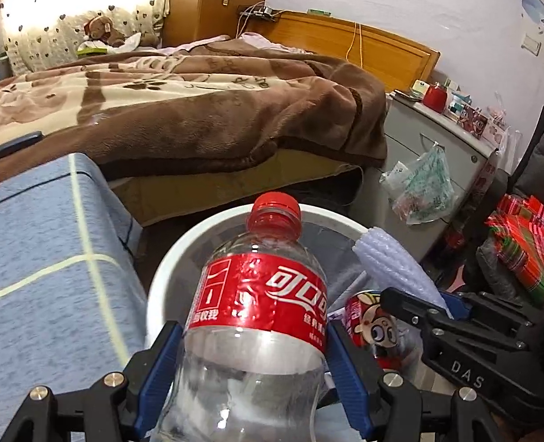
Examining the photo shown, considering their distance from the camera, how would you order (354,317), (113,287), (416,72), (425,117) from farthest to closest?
(416,72)
(425,117)
(354,317)
(113,287)

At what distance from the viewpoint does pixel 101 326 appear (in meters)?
0.151

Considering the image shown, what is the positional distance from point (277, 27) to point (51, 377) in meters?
2.011

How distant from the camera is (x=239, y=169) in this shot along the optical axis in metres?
0.644

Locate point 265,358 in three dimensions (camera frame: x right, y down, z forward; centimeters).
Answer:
(-0.2, 4.5, 8.3)

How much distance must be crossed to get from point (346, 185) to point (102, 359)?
1060mm

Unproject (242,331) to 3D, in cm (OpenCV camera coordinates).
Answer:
(-1.0, 3.8, 8.8)

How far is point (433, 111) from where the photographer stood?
0.756m

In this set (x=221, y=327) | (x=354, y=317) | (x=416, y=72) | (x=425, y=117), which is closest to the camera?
(x=221, y=327)

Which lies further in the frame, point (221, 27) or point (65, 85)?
point (221, 27)

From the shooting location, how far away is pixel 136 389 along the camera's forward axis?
0.206 ft

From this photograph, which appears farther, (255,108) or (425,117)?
(425,117)

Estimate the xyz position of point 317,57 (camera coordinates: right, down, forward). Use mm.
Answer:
(199, -685, 993)

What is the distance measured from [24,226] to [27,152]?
0.352 metres

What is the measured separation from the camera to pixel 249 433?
6.7cm

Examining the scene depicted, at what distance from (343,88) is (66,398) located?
3.088 ft

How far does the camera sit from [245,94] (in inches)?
26.68

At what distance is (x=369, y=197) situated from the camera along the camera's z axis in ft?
3.385

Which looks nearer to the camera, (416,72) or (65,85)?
(65,85)

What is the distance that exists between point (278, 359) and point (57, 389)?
15.1cm

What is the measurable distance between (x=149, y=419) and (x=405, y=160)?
3.229 feet

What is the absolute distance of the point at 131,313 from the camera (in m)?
0.173

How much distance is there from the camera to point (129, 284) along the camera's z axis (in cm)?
21.0
